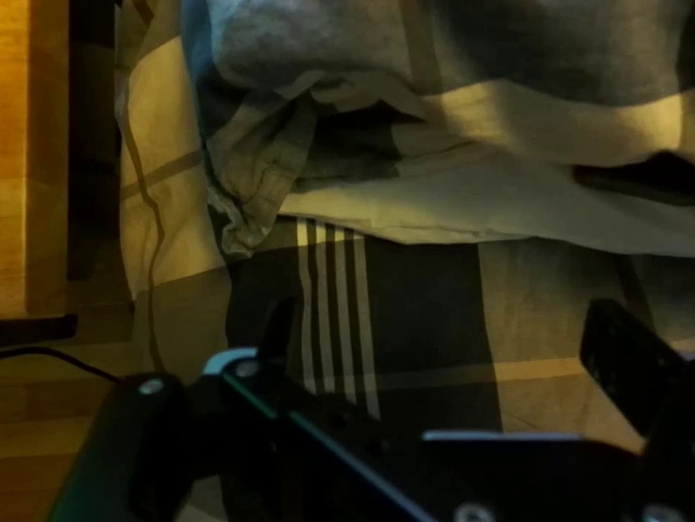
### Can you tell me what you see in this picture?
A dark gripper is held over crumpled plaid fabric that looks like bedding, with a wooden piece of furniture and part of a wooden floor on the left.

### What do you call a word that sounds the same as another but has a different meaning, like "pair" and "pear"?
It is called a homophone.

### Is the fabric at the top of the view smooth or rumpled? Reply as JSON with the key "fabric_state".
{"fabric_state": "rumpled"}

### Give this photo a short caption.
Gripper above rumpled plaid bedding

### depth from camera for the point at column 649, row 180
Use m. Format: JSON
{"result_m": 0.224}

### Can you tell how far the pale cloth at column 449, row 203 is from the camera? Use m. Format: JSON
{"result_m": 0.267}

